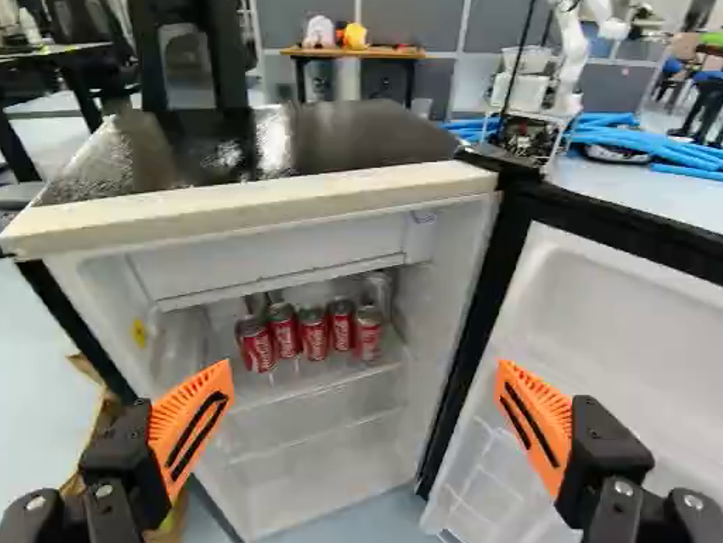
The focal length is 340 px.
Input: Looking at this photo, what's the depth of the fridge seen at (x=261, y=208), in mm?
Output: 292 mm
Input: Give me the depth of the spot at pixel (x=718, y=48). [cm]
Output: 398.8 cm
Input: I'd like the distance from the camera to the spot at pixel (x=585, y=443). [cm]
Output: 10.9 cm
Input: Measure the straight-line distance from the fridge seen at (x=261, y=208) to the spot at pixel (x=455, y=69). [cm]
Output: 315.5 cm
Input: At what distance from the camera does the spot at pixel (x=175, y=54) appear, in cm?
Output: 67.0 cm
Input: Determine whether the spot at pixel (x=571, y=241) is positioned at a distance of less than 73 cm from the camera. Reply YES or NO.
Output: YES
